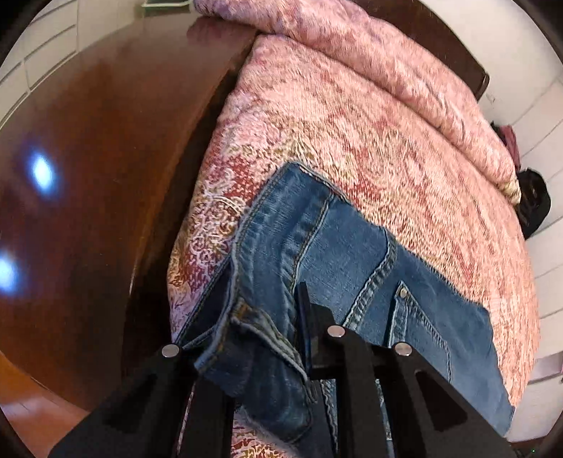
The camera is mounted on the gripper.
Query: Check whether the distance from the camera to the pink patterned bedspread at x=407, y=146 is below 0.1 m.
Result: no
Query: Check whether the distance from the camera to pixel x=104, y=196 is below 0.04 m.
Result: no
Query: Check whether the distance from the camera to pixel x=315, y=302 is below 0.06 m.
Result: no
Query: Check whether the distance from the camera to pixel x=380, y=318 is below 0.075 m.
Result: no
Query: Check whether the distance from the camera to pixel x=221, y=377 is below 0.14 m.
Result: yes
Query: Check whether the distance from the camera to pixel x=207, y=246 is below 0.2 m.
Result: yes
